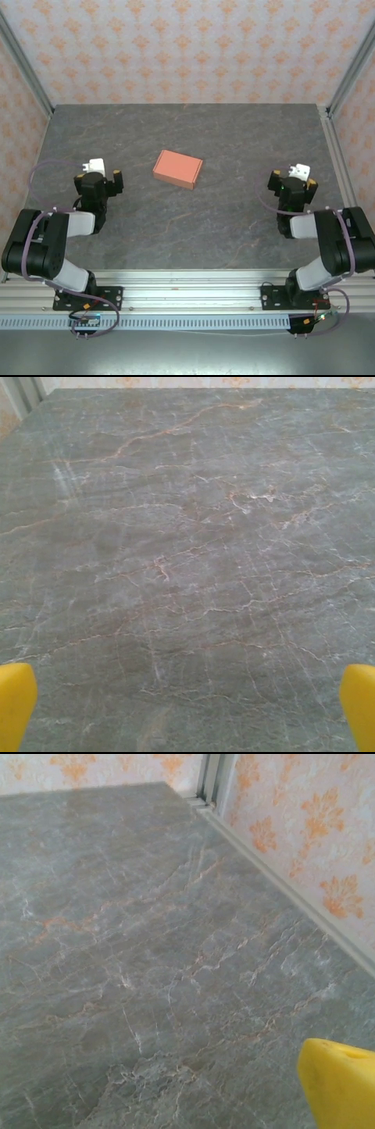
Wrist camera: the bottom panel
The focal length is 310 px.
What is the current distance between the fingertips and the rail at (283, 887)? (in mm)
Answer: 245 millimetres.
